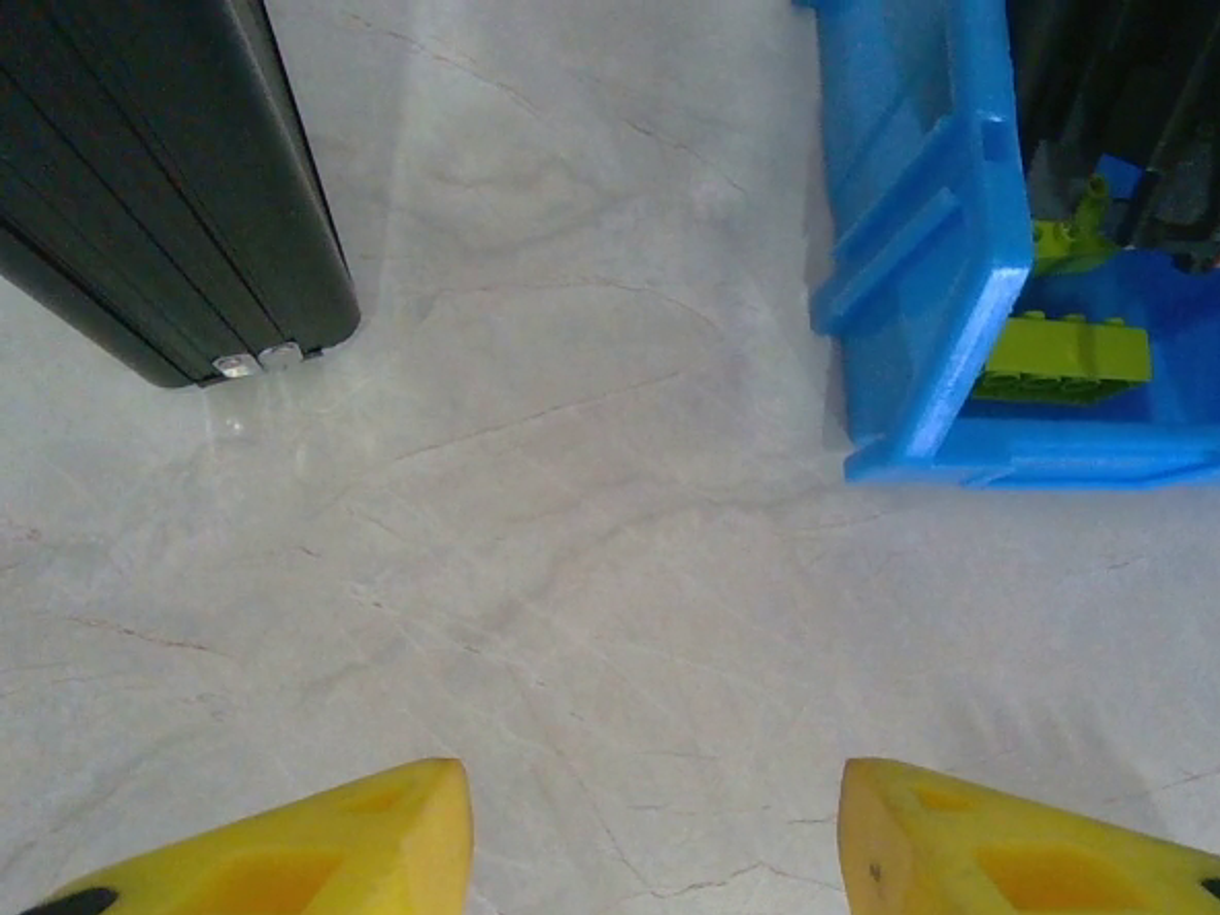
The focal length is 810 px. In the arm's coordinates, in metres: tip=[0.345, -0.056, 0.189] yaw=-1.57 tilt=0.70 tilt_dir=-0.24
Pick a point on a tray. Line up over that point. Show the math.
Tray: pixel (928, 266)
Spot straight below the gripper: (544, 726)
Offset right in the image ≈ 0.093 m
Offset up in the image ≈ 0.122 m
Image right, in the arm's axes = (cos(yaw), sin(yaw)) = (cos(-1.57), sin(-1.57)) = (0.001, -1.000)
Image up, in the arm's axes = (-sin(yaw), cos(yaw)) = (1.000, 0.001)
Move = offset right * image right + offset up * image up = 0.093 * (0.001, -1.000) + 0.122 * (1.000, 0.001) = (0.122, -0.093) m
New position = tip + move = (0.345, -0.056) + (0.122, -0.093) = (0.467, -0.149) m
Length of the move = sqrt(0.122^2 + (-0.093)^2) = 0.153 m
Lined up to begin with (within 0.02 m)? 0.153 >= 0.02, so no
